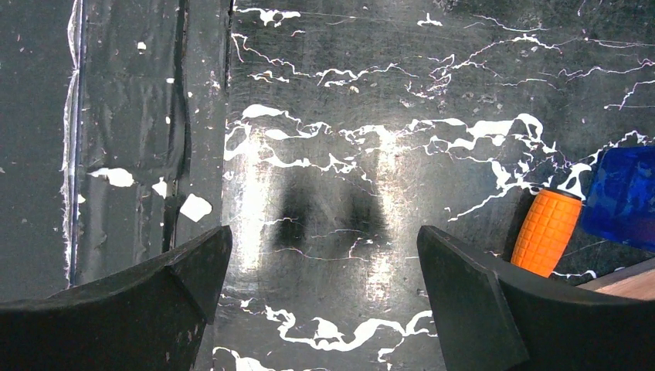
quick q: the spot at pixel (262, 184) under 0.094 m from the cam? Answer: Nope
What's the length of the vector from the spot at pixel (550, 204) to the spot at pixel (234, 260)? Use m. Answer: 0.209 m
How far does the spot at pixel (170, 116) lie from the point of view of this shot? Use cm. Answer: 23.1 cm
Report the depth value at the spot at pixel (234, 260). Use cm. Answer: 23.2 cm
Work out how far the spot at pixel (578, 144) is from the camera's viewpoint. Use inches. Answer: 9.0 in
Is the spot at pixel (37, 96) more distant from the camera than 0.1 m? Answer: Yep
